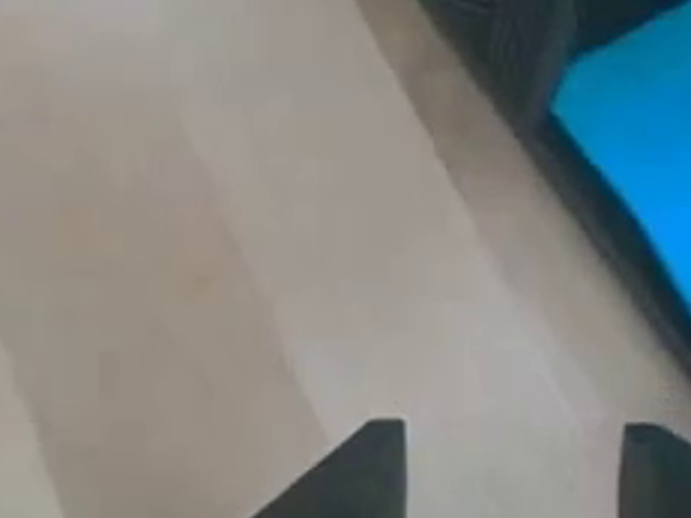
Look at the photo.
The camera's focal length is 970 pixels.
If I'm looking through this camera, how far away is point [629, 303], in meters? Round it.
Depth: 0.20 m.
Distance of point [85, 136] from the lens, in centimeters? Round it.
Its depth is about 20 cm.
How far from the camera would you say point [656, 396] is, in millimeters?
Roughly 188 mm from the viewpoint.
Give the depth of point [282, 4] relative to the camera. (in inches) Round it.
Somewhere near 9 in.
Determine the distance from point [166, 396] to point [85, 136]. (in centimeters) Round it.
I'd say 6 cm.
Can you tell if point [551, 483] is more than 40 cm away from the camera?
no
